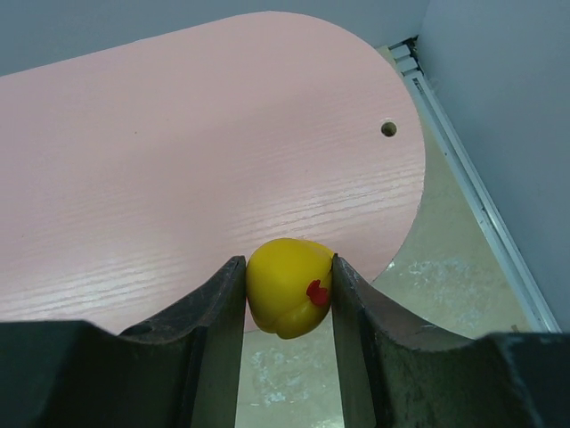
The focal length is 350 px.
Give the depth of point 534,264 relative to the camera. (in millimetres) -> 508
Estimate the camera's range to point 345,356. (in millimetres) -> 101
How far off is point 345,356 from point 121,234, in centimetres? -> 14.8
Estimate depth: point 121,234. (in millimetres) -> 194
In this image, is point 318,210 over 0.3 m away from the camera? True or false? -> False.
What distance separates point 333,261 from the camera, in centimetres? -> 13.5
